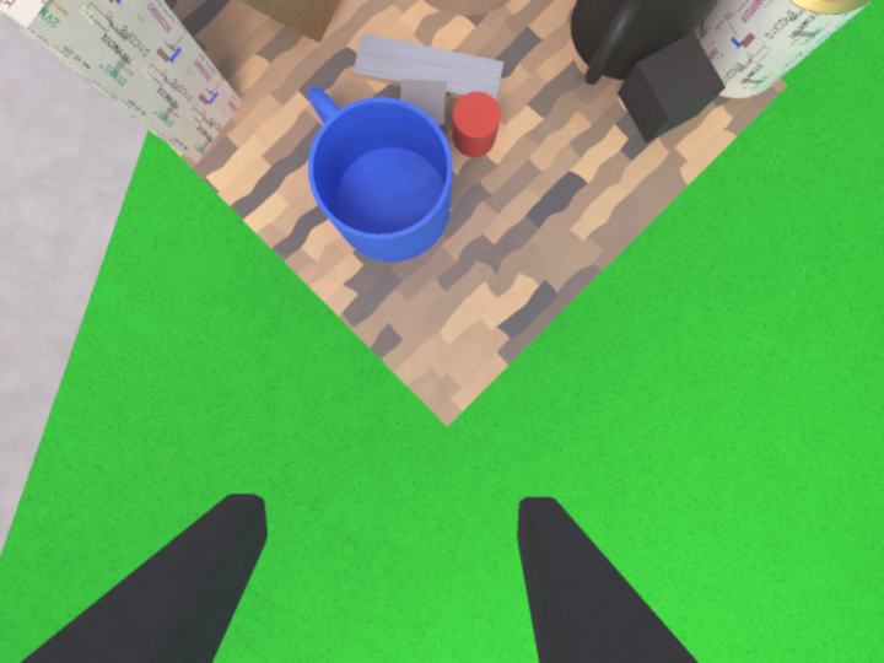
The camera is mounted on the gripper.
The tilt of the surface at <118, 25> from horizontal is 90 deg.
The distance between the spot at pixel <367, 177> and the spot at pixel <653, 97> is 8.2 in.
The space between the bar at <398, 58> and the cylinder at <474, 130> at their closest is 0.4 in.
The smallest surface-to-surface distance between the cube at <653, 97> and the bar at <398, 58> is 3.5 in.
